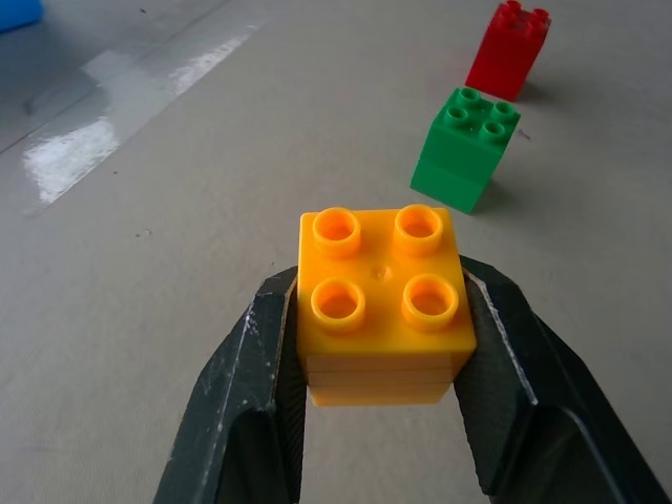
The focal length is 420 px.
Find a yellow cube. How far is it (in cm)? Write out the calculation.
Pixel: (382, 301)
Edge pixels: (299, 309), (468, 302)
Size in the image = sqrt((468 - 299)^2 + (309 - 302)^2) = 169 px
Real size: about 3.2 cm
Depth = focal length * real size / size in the image = 420 * 3.2 / 169 = 8.0 cm
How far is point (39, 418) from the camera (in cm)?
13.0
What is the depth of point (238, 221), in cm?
17.5
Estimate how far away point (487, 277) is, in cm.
8.0
